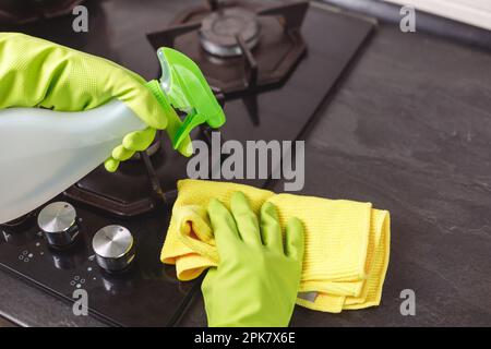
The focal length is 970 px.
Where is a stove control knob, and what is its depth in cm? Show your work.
Pixel: (59, 224)
Endpoints: (51, 203), (67, 247)
Size in pixels = √((67 - 51)² + (247 - 203)²) = 47 px
Real size ≈ 5.4 cm
Depth = focal length × real size / size in pixels = 970 × 5.4 / 47 = 111.4 cm
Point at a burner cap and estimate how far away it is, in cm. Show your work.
Pixel: (228, 31)
Endpoints: (201, 39), (259, 23)
Size in pixels = √((259 - 201)² + (39 - 23)²) = 60 px
Real size ≈ 8.3 cm
Depth = focal length × real size / size in pixels = 970 × 8.3 / 60 = 134.2 cm
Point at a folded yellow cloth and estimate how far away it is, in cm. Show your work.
Pixel: (326, 241)
Endpoints: (174, 217), (387, 261)
Size in pixels = √((387 - 174)² + (261 - 217)²) = 217 px
Real size ≈ 24.9 cm
Depth = focal length × real size / size in pixels = 970 × 24.9 / 217 = 111.3 cm
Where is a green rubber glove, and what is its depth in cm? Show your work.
Pixel: (252, 266)
Endpoints: (243, 194), (251, 326)
Size in pixels = √((251 - 243)² + (326 - 194)²) = 132 px
Real size ≈ 14.6 cm
Depth = focal length × real size / size in pixels = 970 × 14.6 / 132 = 107.3 cm
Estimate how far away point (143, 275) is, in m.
1.124
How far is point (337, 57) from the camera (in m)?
1.356
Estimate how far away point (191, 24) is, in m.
1.338
